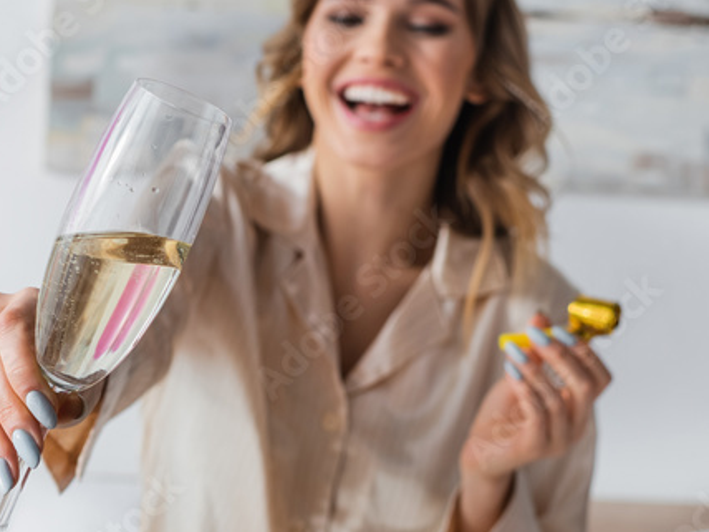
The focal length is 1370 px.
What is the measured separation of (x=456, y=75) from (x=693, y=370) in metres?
1.20

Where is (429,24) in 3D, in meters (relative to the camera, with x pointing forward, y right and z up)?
(1.53, 0.08, 0.26)

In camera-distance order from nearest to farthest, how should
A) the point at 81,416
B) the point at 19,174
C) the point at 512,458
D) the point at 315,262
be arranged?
the point at 81,416
the point at 512,458
the point at 315,262
the point at 19,174

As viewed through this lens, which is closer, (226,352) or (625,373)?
(226,352)

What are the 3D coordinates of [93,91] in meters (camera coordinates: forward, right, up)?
(2.45, -0.47, 0.31)

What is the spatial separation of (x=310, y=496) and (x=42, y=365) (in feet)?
2.40

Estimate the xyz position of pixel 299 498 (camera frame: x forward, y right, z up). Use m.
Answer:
(1.41, -0.06, -0.24)

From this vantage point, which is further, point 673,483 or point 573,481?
point 673,483

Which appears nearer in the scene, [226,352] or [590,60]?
[226,352]

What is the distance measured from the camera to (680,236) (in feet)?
8.50

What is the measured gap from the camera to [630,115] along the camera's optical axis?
8.50 ft

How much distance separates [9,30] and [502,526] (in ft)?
5.00

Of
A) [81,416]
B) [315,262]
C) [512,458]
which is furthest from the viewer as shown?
[315,262]

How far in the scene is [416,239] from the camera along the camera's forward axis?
1.61 metres

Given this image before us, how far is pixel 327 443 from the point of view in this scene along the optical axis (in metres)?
1.42

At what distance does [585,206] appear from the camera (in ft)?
8.44

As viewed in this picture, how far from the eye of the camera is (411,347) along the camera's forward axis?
1463 mm

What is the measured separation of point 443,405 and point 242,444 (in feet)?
0.76

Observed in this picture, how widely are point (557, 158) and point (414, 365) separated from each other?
3.76ft

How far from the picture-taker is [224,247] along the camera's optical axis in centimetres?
142

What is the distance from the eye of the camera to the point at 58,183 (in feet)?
8.03

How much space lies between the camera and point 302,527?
140 cm

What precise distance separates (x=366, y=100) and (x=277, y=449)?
0.38 meters
